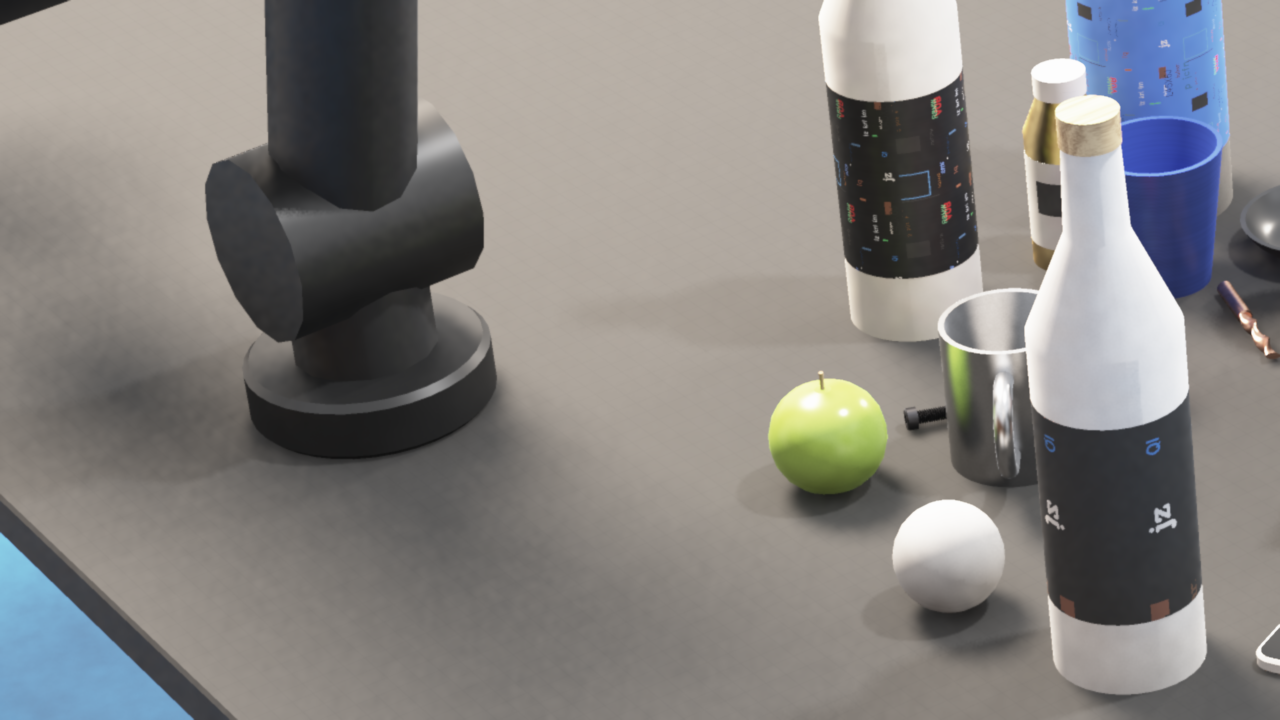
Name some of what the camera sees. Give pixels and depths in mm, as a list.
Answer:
- mug (989, 387): 2501 mm

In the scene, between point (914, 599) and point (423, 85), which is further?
point (423, 85)

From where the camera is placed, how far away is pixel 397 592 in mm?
2506

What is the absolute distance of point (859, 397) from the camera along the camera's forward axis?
2523mm

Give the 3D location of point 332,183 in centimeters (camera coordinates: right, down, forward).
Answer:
(-16.5, -9.5, 256.9)

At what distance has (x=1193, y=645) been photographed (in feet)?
7.695

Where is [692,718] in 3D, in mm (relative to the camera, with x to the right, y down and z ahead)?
(26, 178, 2368)

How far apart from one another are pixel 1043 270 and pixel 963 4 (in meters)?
0.372

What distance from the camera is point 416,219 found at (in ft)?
8.533

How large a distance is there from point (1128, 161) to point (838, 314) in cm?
18.6

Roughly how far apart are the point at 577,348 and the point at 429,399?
0.413 ft

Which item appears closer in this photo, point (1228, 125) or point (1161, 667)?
point (1161, 667)

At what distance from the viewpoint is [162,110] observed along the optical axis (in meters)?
3.062

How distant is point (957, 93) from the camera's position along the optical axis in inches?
103.45

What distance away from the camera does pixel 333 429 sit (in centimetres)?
262.4

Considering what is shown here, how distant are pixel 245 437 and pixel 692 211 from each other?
0.336 m

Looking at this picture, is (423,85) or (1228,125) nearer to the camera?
(1228,125)

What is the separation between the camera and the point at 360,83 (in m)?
2.527
